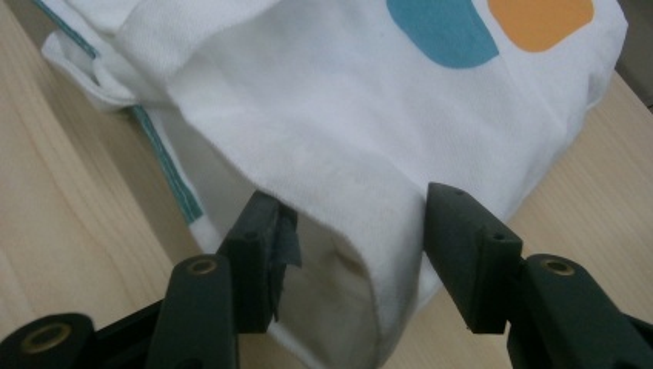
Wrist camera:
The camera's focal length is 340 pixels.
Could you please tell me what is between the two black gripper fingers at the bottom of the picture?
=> It is a fold of white fabric.
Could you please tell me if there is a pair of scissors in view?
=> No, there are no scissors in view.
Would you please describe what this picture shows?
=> A black two-fingered gripper is positioned around a fold of crumpled white cloth with teal and orange patches, lying on a light wood-grain surface.
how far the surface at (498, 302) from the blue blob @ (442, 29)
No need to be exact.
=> The distance is about 17 cm.
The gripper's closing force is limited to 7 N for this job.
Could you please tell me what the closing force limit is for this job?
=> 7 N
